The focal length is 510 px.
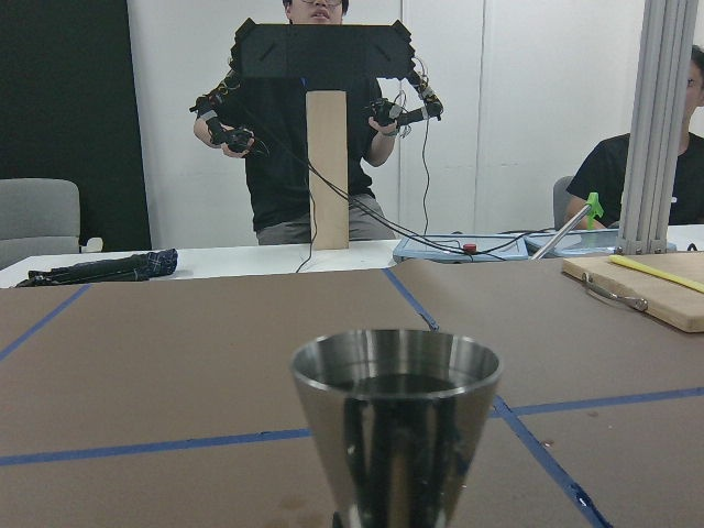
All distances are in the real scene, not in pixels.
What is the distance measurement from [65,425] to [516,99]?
272.0cm

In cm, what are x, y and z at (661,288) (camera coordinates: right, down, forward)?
(34.2, 2.4, 56.5)

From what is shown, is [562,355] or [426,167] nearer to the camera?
[562,355]

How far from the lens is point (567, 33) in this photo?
261.7 cm

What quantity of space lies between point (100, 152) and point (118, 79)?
32.4 cm

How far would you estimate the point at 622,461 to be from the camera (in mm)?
303

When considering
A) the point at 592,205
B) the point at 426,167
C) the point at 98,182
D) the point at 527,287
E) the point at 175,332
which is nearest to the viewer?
the point at 175,332

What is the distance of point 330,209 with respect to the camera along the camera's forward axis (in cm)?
131.6

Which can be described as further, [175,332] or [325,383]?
[175,332]

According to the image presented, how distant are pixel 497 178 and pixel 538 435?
257.9 cm

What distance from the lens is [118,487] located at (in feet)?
0.946

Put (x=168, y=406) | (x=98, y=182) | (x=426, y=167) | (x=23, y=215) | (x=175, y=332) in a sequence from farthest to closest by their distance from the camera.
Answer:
(x=426, y=167), (x=98, y=182), (x=23, y=215), (x=175, y=332), (x=168, y=406)

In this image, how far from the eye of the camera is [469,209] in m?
2.770

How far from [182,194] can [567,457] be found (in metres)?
2.432

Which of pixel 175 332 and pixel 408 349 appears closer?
pixel 408 349

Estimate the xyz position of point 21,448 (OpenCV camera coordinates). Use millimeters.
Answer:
(-213, 117, 327)

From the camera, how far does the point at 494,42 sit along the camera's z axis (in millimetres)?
2567

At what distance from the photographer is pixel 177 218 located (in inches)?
99.15

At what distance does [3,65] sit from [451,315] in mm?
2368

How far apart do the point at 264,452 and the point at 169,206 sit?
2370 millimetres

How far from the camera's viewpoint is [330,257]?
1259 millimetres

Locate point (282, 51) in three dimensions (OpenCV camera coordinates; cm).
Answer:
(-16.6, -50.8, 120.5)

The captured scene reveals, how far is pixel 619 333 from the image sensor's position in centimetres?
49.0
